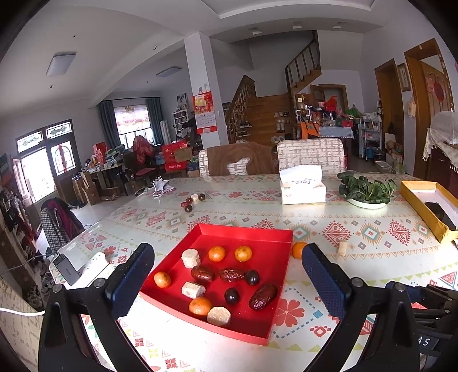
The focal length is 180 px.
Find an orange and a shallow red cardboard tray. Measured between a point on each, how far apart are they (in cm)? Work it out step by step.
Orange: at (242, 253), depth ≈ 32.3 cm
Shallow red cardboard tray: at (271, 245), depth ≈ 36.1 cm
Gap across the image ≈ 6.5 cm
Depth gap = 36.1 - 32.3 = 3.8 cm
Distance = √(gap across the image² + depth gap²) = √(6.5² + 3.8²) = 7.5 cm
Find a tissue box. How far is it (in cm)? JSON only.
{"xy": [294, 193], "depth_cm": 49.3}
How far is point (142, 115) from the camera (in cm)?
579.5
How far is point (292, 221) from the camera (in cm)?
43.4
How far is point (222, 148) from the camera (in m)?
1.086
